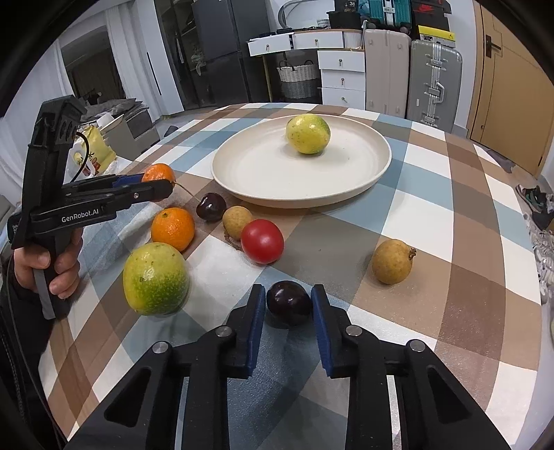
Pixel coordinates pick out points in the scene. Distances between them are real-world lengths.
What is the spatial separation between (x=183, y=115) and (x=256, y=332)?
350.8 cm

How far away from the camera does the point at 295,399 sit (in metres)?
0.10

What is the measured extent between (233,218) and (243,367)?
0.12 meters

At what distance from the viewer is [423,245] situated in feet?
0.51

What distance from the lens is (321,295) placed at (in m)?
0.11

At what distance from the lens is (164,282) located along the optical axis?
118mm

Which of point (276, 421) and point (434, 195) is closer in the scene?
point (276, 421)

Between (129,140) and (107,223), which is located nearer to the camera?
(107,223)

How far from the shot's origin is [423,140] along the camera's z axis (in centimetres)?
27.1

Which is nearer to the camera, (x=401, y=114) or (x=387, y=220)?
(x=387, y=220)

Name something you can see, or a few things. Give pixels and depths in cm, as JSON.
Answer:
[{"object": "cherry", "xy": [211, 207], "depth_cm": 19.0}, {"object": "dark plum", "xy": [289, 302], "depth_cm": 11.6}, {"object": "green-yellow fruit", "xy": [155, 278], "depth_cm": 11.5}]

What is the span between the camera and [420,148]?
0.25 m

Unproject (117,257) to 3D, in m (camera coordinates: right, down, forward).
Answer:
(-0.202, 0.021, 0.193)

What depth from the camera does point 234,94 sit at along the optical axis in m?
1.82

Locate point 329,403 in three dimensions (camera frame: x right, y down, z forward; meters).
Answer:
(0.025, 0.096, 0.096)

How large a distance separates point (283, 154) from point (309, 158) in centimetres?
3.8

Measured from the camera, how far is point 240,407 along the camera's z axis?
3.87 inches

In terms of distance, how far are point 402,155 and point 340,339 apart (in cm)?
26.4
